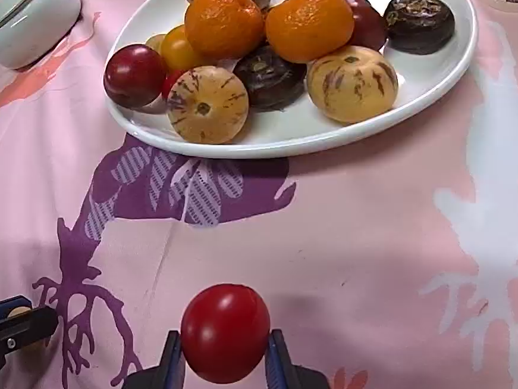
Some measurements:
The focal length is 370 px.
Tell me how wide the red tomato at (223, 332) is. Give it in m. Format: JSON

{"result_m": 0.028}

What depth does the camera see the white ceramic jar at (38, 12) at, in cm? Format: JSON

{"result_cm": 32.4}

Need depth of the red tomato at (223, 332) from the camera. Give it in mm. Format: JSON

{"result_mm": 109}

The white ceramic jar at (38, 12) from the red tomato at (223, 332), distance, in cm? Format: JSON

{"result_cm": 43.6}

